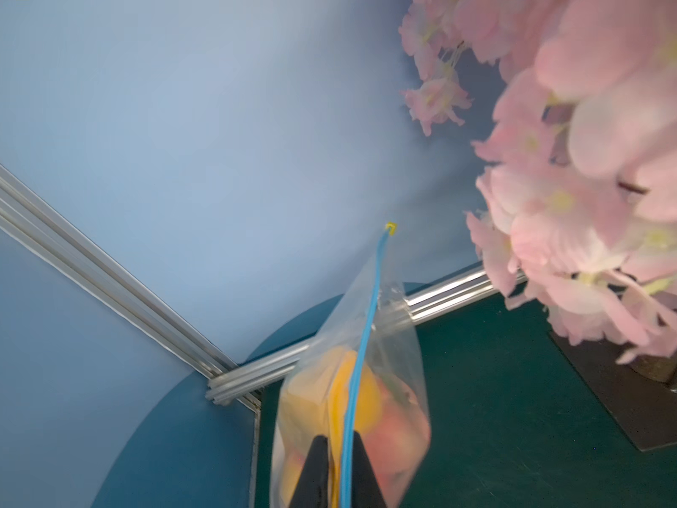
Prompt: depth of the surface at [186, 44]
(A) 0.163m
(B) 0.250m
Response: (B) 0.250m

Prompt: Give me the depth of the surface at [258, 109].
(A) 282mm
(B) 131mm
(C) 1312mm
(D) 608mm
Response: (A) 282mm

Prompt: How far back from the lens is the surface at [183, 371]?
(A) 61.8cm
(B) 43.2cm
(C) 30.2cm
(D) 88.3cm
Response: (B) 43.2cm

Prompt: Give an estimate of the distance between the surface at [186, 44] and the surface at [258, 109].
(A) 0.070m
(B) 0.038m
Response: (A) 0.070m

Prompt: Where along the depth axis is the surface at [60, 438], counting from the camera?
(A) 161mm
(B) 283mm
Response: (B) 283mm

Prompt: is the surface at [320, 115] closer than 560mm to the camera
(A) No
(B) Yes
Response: (B) Yes

